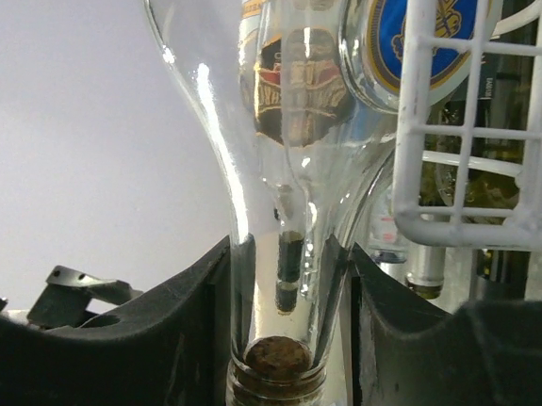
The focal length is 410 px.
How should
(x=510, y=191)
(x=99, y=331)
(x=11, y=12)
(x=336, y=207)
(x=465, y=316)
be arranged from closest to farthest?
(x=465, y=316) < (x=99, y=331) < (x=336, y=207) < (x=510, y=191) < (x=11, y=12)

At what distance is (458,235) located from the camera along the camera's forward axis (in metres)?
0.07

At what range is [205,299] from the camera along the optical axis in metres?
0.09

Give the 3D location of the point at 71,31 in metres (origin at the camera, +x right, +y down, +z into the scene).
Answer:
(-0.367, -0.317, 0.779)

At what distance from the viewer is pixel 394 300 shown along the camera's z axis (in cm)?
8.4

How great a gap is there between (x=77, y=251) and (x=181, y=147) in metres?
0.29

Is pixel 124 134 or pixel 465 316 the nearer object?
pixel 465 316

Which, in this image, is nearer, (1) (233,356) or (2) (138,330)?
(2) (138,330)

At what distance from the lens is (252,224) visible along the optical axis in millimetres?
113

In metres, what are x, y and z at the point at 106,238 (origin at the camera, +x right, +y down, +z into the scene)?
(-0.323, 0.070, 0.844)

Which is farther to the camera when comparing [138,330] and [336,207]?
[336,207]

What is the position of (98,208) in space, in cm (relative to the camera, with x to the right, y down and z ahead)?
(-33.5, 1.0, 83.2)

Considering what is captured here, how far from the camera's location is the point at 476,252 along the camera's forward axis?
21.2cm

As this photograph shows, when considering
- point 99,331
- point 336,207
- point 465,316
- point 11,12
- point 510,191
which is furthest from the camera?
point 11,12

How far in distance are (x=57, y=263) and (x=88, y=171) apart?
0.20 m

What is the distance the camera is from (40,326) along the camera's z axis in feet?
1.50

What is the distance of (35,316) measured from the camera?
46.1 centimetres

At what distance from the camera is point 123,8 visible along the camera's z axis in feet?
2.52

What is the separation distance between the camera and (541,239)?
0.06m

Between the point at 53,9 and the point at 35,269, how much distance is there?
499mm

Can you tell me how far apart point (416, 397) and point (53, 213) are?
2.944ft

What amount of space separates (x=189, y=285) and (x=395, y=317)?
48mm

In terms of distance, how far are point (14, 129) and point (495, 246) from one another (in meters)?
0.92
